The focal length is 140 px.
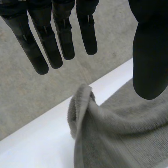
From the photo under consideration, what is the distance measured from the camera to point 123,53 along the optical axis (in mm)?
805

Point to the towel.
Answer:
(82, 105)

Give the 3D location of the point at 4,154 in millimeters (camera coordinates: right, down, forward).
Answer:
(-280, 250, 481)

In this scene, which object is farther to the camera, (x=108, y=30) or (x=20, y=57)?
(x=108, y=30)

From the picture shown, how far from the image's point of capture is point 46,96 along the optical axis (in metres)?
0.690

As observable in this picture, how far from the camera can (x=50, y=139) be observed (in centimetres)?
41.3

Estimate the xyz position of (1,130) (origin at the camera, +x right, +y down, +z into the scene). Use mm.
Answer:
(-386, 220, 639)

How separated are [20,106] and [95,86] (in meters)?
0.372

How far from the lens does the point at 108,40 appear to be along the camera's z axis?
0.765 meters

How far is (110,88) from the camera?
540 mm

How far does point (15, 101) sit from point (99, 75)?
0.445 meters

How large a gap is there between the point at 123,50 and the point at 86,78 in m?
0.276

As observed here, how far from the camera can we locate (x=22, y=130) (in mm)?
609

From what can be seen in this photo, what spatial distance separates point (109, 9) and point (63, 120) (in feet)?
2.082

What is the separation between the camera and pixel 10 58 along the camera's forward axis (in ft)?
2.036

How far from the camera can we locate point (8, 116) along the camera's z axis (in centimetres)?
64.2

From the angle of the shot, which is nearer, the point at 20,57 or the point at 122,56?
the point at 20,57
